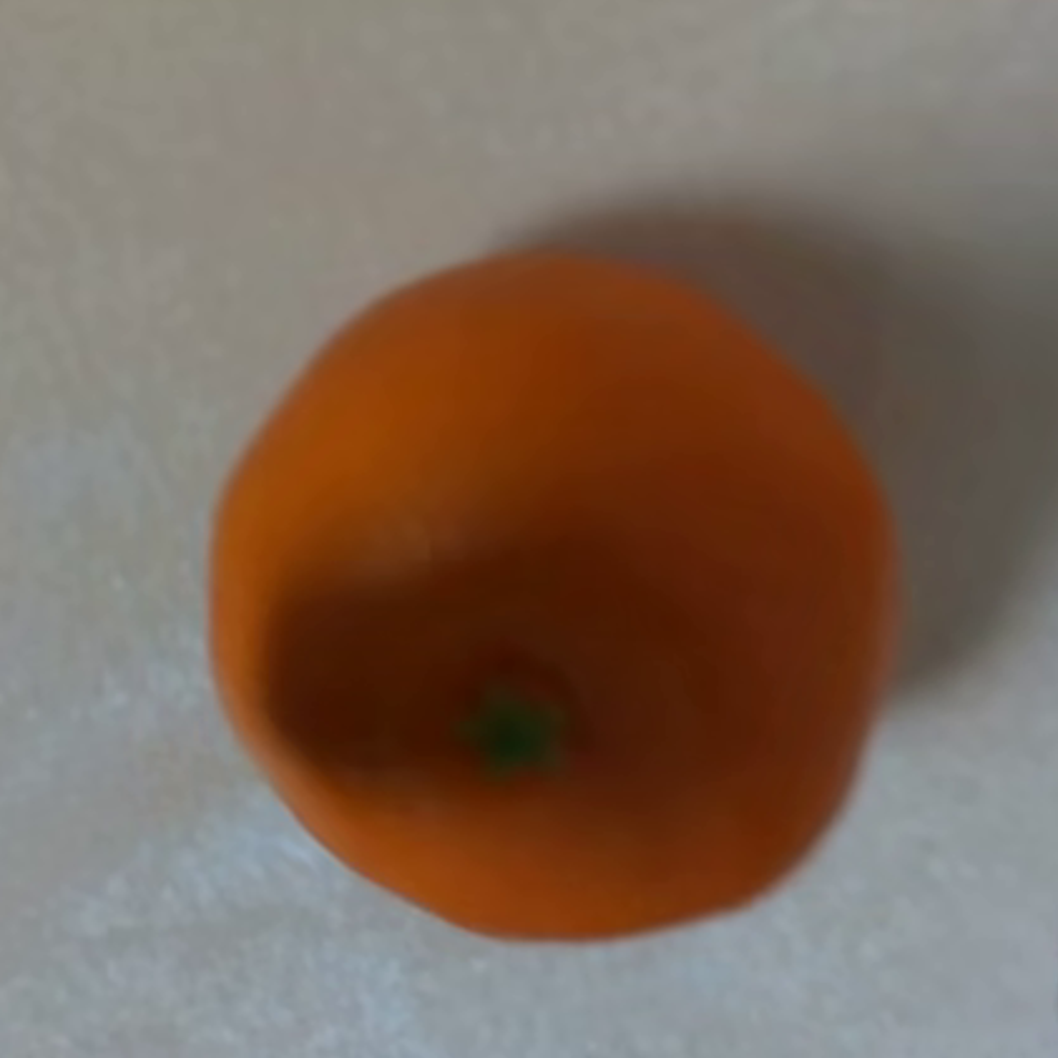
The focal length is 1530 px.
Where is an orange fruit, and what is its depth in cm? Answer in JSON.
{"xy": [556, 594], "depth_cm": 13.8}
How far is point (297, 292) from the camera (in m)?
0.19
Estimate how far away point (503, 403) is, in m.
0.14
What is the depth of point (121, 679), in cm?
21.8
